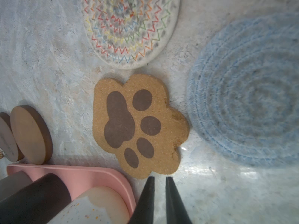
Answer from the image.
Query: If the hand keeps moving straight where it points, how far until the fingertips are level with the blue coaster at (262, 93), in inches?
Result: 1.0 inches
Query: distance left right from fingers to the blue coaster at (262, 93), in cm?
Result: 7.5 centimeters to the right
